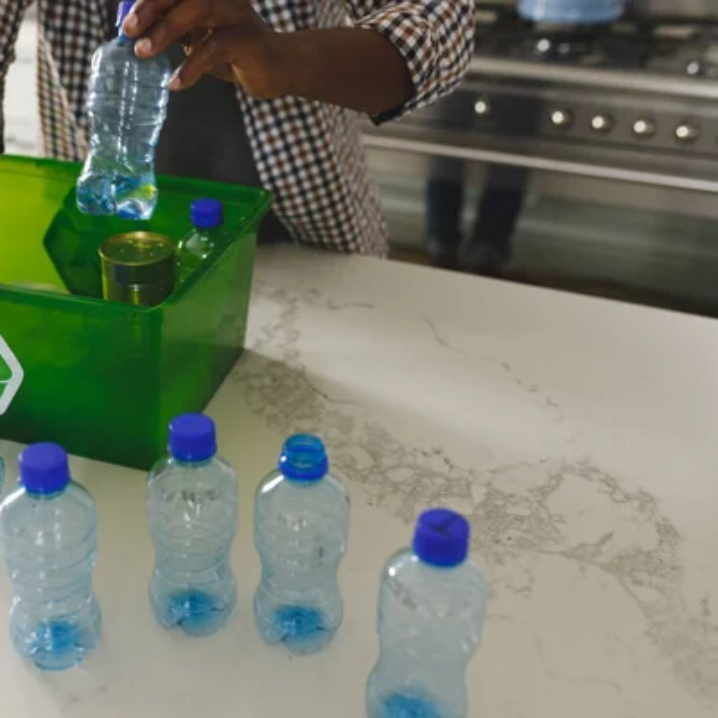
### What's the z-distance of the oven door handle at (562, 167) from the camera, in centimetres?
214.4 centimetres

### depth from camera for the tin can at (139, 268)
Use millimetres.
1309 millimetres

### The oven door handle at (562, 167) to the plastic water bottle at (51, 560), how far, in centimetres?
125.2 centimetres

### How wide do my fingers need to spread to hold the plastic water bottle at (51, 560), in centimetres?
6.8 centimetres

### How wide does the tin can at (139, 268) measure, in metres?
0.064 metres

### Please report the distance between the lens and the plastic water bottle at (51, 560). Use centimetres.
113.6 centimetres

